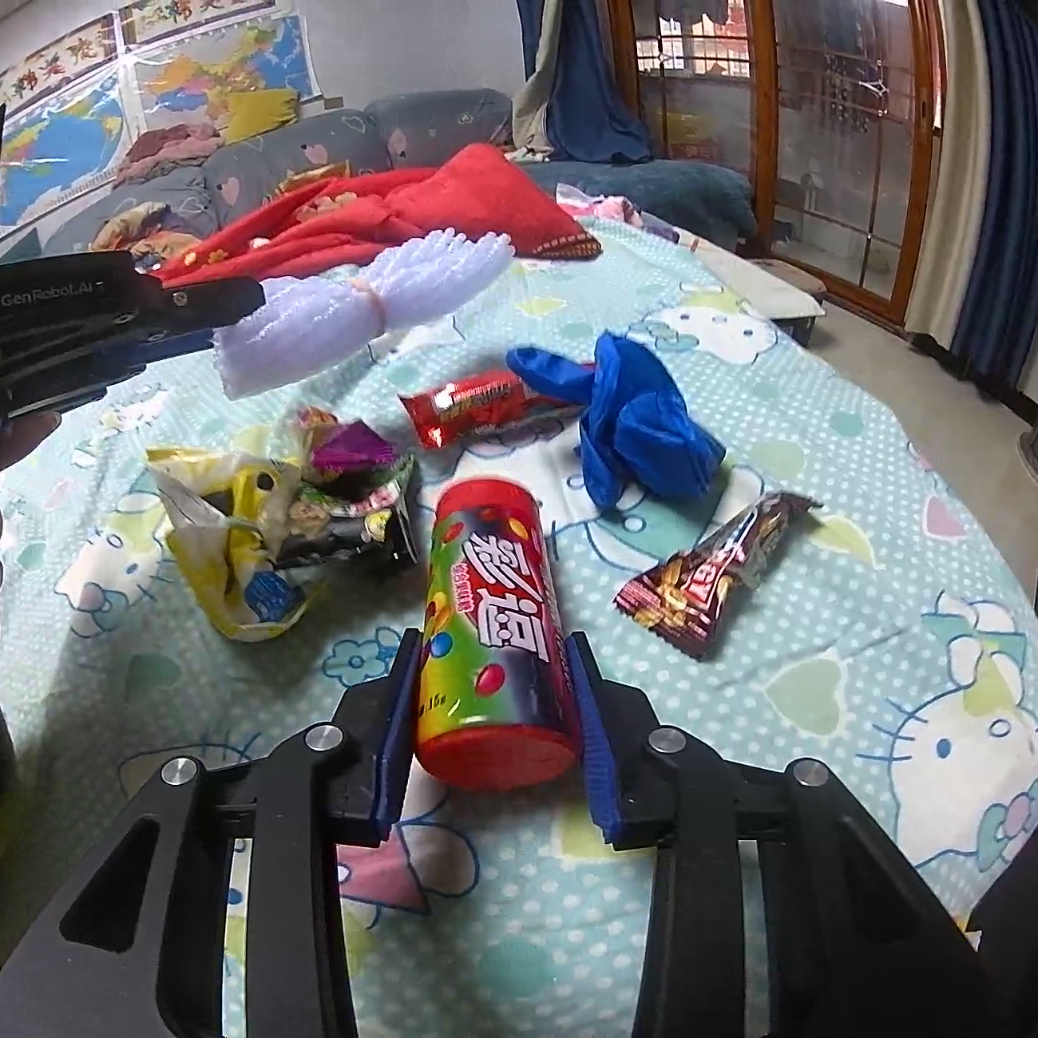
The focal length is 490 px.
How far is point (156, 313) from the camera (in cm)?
11.5
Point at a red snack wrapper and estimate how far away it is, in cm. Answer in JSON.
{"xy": [468, 404], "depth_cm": 19.9}
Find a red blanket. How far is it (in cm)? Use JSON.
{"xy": [420, 208], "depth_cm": 40.5}
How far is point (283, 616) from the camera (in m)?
0.143
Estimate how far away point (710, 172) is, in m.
1.475
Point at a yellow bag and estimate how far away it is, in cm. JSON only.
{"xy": [236, 544], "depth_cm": 15.0}
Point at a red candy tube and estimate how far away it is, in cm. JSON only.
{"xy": [492, 623], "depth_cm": 10.8}
